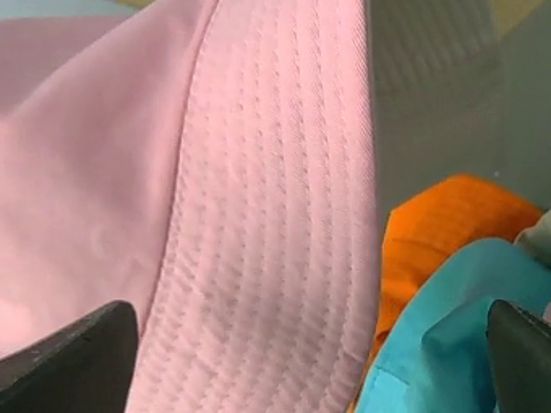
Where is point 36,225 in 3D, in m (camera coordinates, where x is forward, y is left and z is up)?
(0.175, 0.064, -0.005)

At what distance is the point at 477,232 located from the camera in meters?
0.372

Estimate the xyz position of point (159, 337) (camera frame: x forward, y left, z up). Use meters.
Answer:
(0.167, 0.030, -0.034)

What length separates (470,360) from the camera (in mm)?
289

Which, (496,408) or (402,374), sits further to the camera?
(402,374)

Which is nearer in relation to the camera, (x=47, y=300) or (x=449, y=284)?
(x=47, y=300)

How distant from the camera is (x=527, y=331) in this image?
0.118 m

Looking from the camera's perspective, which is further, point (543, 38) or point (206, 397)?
point (543, 38)

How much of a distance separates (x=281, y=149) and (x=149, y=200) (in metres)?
0.043

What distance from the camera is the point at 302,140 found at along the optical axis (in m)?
0.145

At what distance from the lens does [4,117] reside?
0.178 meters

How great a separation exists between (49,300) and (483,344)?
203 mm

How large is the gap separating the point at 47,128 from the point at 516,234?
0.277 meters

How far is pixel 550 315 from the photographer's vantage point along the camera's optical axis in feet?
0.834

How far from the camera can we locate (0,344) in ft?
0.600

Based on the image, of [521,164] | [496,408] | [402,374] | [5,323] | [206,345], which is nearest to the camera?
[206,345]

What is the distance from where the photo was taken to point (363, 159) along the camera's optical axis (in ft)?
0.442

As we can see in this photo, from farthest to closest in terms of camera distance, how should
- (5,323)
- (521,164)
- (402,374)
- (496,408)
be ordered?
(521,164), (402,374), (496,408), (5,323)

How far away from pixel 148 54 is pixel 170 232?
0.050 metres

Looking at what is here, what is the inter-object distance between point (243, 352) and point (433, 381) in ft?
0.521

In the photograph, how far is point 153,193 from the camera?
0.560 feet

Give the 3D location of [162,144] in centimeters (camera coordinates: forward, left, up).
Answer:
(17.1, 2.9, 1.6)
